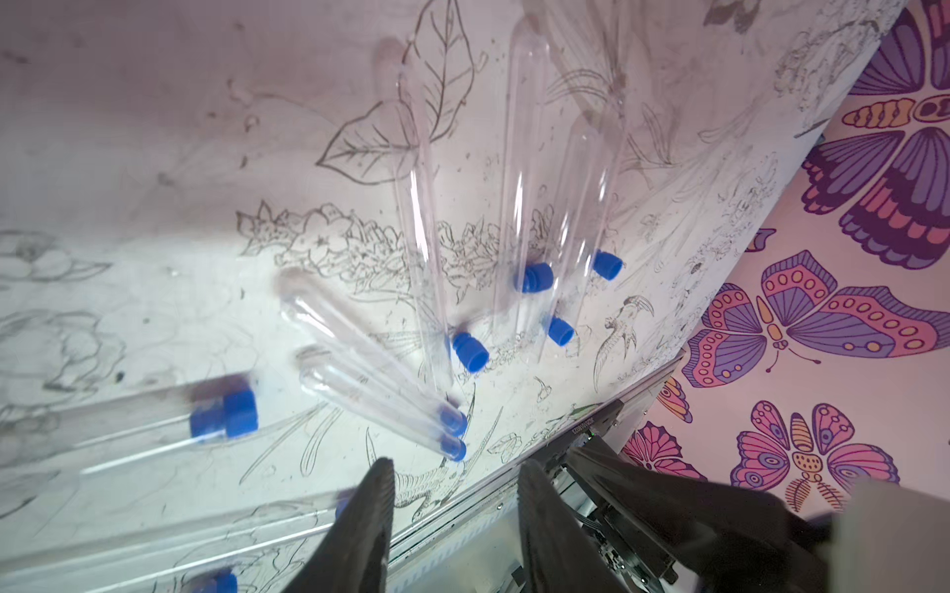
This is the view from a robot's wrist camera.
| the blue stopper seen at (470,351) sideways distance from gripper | Right 0.6 cm |
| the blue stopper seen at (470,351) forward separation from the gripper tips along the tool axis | 8.9 cm |
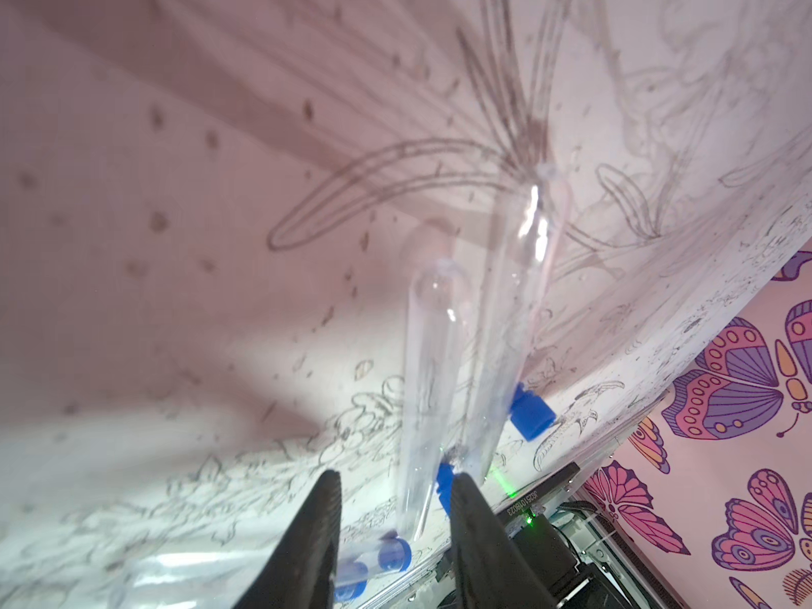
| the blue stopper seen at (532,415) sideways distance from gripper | Right 5.3 cm |
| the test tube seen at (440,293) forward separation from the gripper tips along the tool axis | 1.3 cm |
